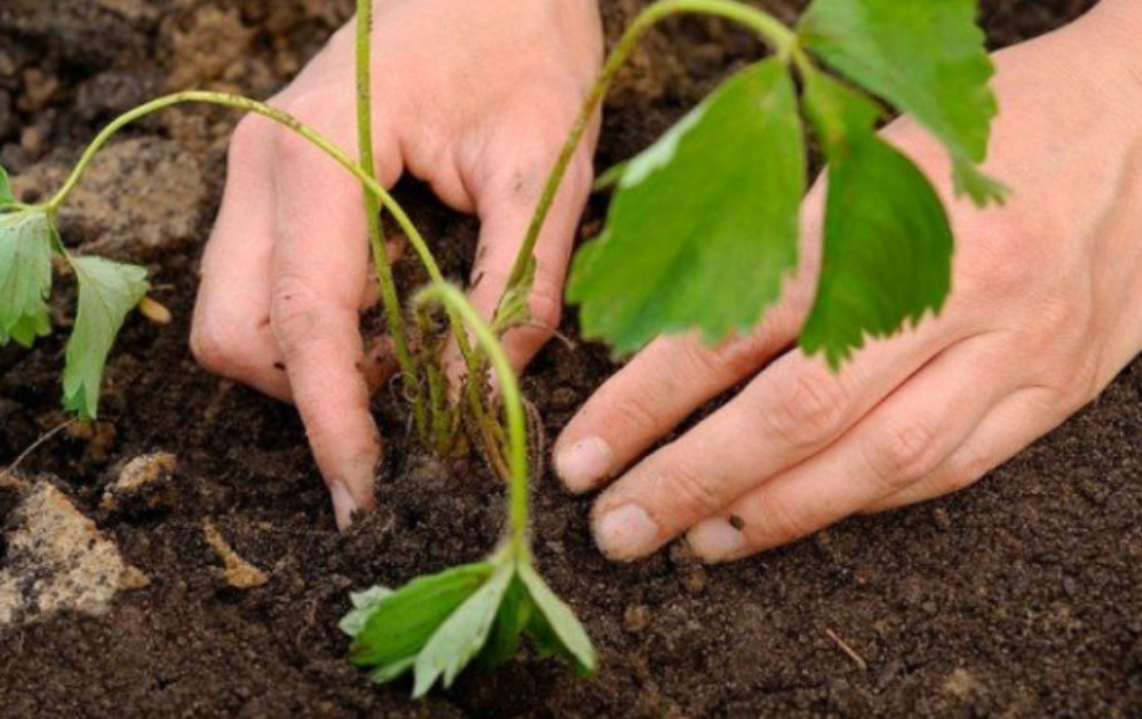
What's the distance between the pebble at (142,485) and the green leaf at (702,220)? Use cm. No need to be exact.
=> 16cm
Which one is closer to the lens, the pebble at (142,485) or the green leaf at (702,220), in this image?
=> The green leaf
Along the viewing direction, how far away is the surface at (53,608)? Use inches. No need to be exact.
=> 18in
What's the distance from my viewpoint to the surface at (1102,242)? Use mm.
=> 491mm
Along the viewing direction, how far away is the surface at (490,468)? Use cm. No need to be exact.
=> 47cm
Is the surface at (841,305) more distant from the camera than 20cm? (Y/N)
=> Y
